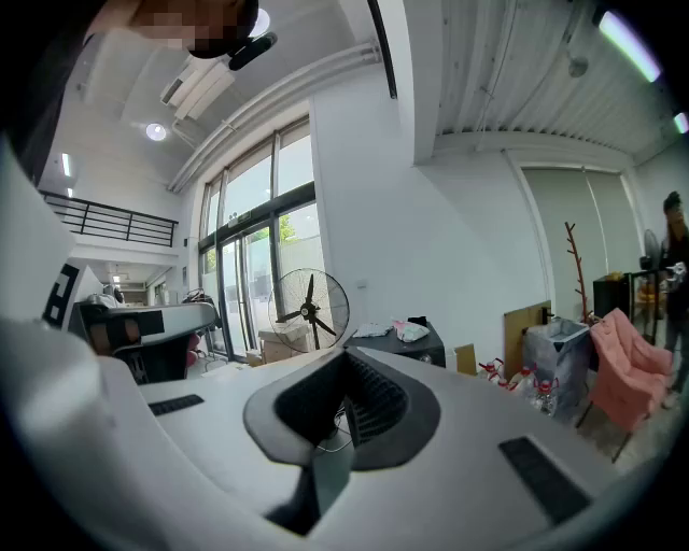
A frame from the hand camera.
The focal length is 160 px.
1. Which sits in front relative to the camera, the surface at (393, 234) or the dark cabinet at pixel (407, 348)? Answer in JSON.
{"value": "dark cabinet at pixel (407, 348)"}
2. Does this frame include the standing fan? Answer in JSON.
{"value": true}
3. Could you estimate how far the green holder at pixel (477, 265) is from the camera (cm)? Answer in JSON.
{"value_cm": null}
